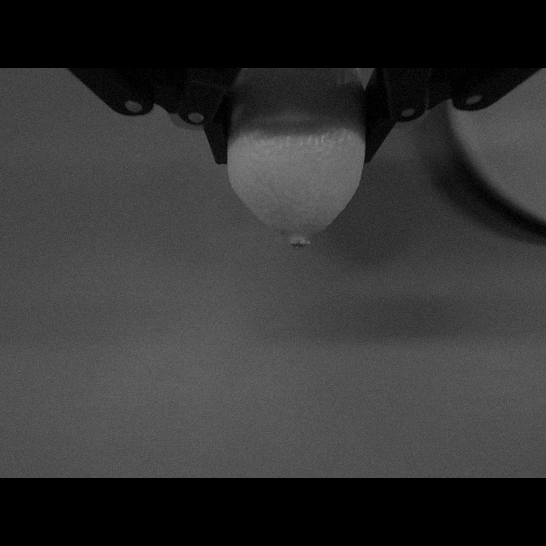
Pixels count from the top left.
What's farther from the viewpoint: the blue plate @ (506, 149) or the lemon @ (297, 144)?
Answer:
blue plate
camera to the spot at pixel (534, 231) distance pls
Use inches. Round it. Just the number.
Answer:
10
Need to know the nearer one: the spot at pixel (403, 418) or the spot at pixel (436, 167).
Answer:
spot at pixel (403, 418)
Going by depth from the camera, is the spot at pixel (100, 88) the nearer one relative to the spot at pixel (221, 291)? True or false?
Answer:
True.
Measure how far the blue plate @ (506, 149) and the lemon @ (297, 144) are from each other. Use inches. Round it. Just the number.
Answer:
9
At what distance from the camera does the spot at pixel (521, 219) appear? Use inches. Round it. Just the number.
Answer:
10
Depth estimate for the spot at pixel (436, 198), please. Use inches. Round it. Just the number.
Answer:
10
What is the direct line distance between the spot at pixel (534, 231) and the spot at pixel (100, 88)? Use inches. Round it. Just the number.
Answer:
12
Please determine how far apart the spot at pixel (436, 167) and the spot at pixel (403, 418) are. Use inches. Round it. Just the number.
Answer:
8
